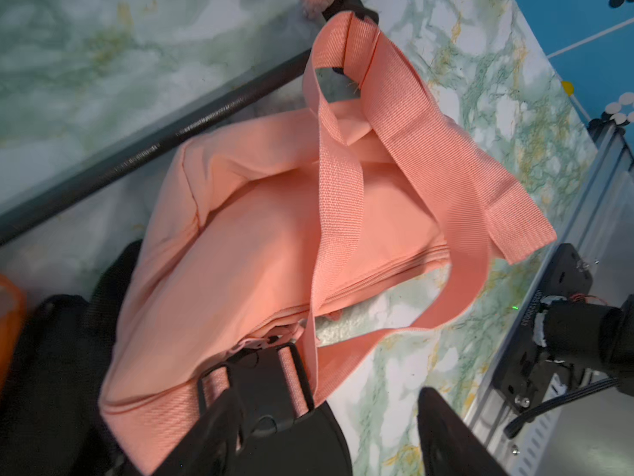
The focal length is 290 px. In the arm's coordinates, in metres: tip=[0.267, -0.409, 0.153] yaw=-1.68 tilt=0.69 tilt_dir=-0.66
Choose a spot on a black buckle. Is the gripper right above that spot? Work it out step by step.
Black buckle: pixel (253, 367)
Spot straight below the gripper: (265, 344)
Gap right in the picture ≈ -0.008 m
Gap up in the picture ≈ -0.010 m
Picture right, in the arm's axes = (cos(yaw), sin(yaw)) = (cos(-1.68), sin(-1.68)) = (-0.109, -0.994)
Picture up, in the arm's axes = (-sin(yaw), cos(yaw)) = (0.994, -0.109)
Move = gap right × picture right + gap up × picture up = -0.008 × (-0.109, -0.994) + (-0.010) × (0.994, -0.109) = (-0.009, 0.009) m
Target = tip + move = (0.267, -0.409) + (-0.009, 0.009) = (0.258, -0.400) m
Distance to move = √((-0.009)² + 0.009²) = 0.013 m
Lined up (within 0.02 m)? 0.013 < 0.02, so yes
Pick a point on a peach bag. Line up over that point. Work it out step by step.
Peach bag: pixel (253, 220)
Spot straight below the gripper: (265, 344)
Gap right in the picture ≈ -0.007 m
Gap up in the picture ≈ 0.073 m
Picture right, in the arm's axes = (cos(yaw), sin(yaw)) = (cos(-1.68), sin(-1.68)) = (-0.109, -0.994)
Picture up, in the arm's axes = (-sin(yaw), cos(yaw)) = (0.994, -0.109)
Move = gap right × picture right + gap up × picture up = -0.007 × (-0.109, -0.994) + 0.073 × (0.994, -0.109) = (0.073, -0.001) m
Target = tip + move = (0.267, -0.409) + (0.073, -0.001) = (0.340, -0.410) m
Distance to move = √(0.073² + (-0.001)²) = 0.073 m
Lined up before the move (within 0.02 m)? 0.073 ≥ 0.02, so no
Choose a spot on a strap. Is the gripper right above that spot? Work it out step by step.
Strap: pixel (428, 146)
Spot straight below the gripper: (265, 344)
Gap right in the picture ≈ 0.101 m
Gap up in the picture ≈ 0.120 m
Picture right, in the arm's axes = (cos(yaw), sin(yaw)) = (cos(-1.68), sin(-1.68)) = (-0.109, -0.994)
Picture up, in the arm's axes = (-sin(yaw), cos(yaw)) = (0.994, -0.109)
Move = gap right × picture right + gap up × picture up = 0.101 × (-0.109, -0.994) + 0.120 × (0.994, -0.109) = (0.108, -0.113) m
Target = tip + move = (0.267, -0.409) + (0.108, -0.113) = (0.375, -0.522) m
Distance to move = √(0.108² + (-0.113)²) = 0.156 m
Lined up (within 0.02 m)? 0.156 ≥ 0.02, so no
